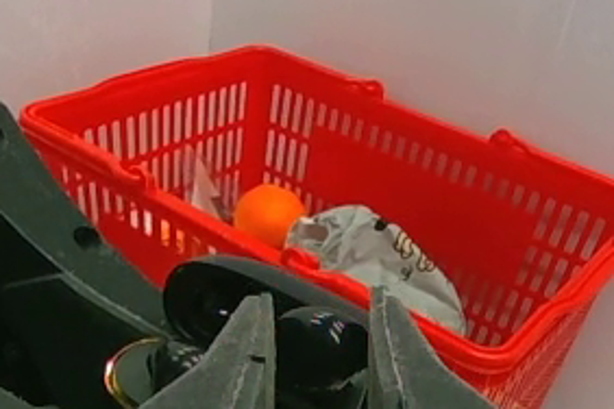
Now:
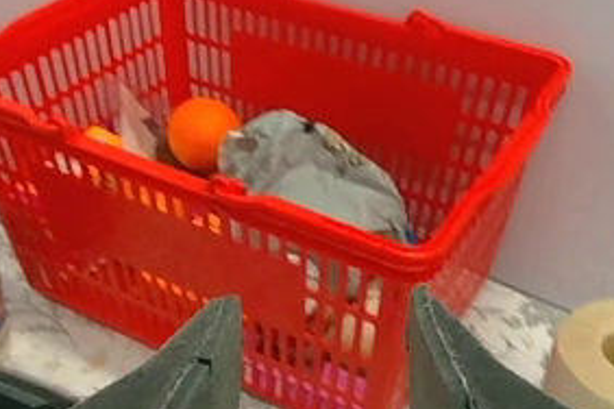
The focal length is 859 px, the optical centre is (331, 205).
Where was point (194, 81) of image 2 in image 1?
[268, 169]
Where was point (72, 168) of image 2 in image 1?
[144, 225]
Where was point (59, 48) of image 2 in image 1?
[147, 113]
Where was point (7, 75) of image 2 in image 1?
[95, 128]
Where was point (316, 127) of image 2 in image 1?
[388, 226]
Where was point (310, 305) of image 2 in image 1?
hidden
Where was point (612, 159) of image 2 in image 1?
out of view
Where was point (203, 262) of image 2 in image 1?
hidden
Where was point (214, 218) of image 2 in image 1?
hidden
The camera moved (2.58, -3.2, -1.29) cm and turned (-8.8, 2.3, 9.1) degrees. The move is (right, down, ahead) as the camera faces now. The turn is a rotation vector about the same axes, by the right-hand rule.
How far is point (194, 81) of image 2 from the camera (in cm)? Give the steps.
Match in image 1: (268, 169)
Lens distortion: small
Without the rotation = (268, 169) rotated by (8.8, -2.3, -9.1) degrees = (216, 49)
Parallax in y = 49 - 81 = -32 px
Pixels from centre = 49 - 205 = -156 px
Depth = (focal length × move down - pixels from centre × move ahead) / parallax = (859 × (-3.2) - (-156) × (-1.29)) / (-32) = (-2748.8 - 201.24) / (-32) = -2950.04 / (-32) = 92.2 cm
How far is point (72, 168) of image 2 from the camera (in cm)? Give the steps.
Match in image 1: (144, 225)
Lens distortion: small
Without the rotation = (144, 225) rotated by (8.8, -2.3, -9.1) degrees = (102, 125)
Parallax in y = 125 - 168 = -43 px
Pixels from centre = 125 - 205 = -80 px
Depth = (focal length × move down - pixels from centre × move ahead) / parallax = (859 × (-3.2) - (-80) × (-1.29)) / (-43) = (-2748.8 - 103.2) / (-43) = -2852 / (-43) = 66.3 cm
